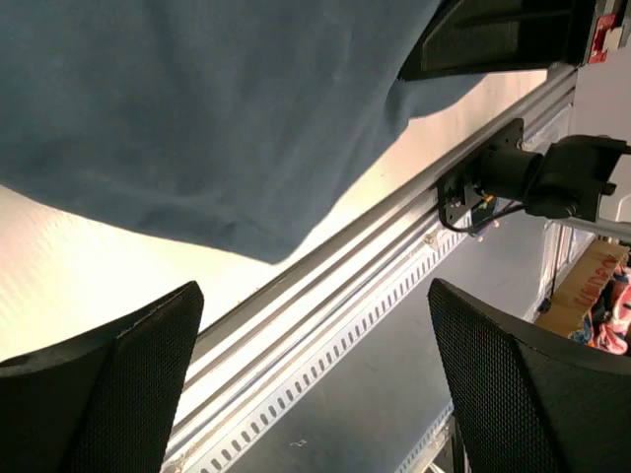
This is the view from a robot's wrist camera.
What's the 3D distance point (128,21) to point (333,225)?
Approximately 221 millimeters.

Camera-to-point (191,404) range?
That's 300 millimeters.

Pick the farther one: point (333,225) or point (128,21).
Point (333,225) is further away.

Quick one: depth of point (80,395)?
Point (80,395) sits about 72 millimeters away.

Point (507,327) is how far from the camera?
That's 92 millimeters.

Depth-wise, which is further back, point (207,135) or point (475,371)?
Point (207,135) lies farther out.

